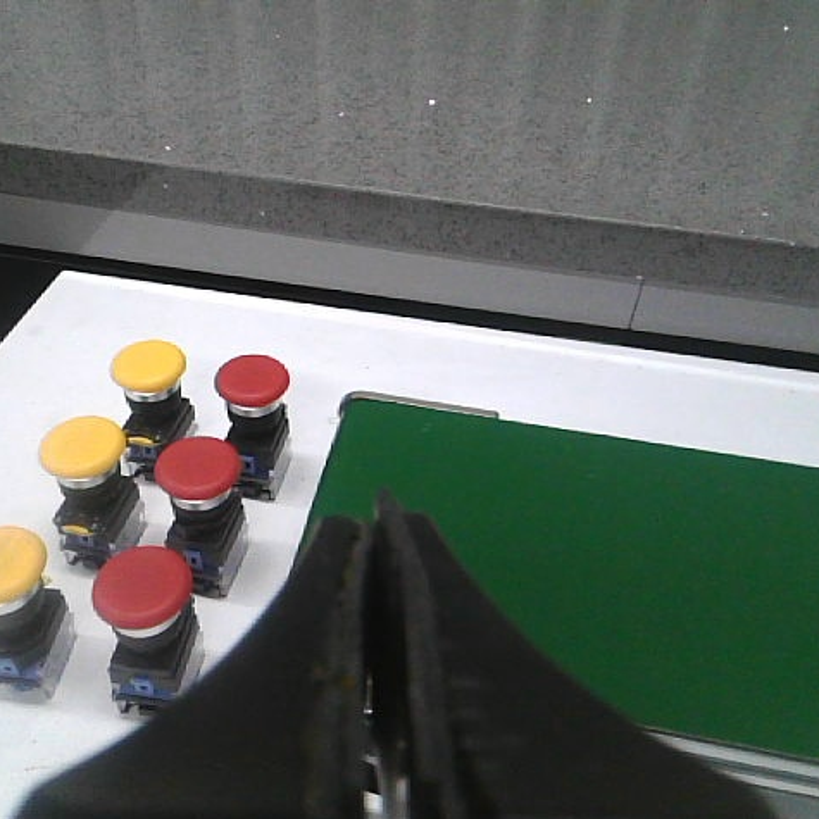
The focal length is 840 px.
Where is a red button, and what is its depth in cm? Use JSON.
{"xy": [145, 585], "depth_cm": 33.6}
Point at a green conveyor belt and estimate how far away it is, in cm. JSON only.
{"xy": [731, 595], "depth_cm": 34.5}
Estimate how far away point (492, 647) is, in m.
0.080
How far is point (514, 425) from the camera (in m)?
0.417
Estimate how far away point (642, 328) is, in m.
0.582
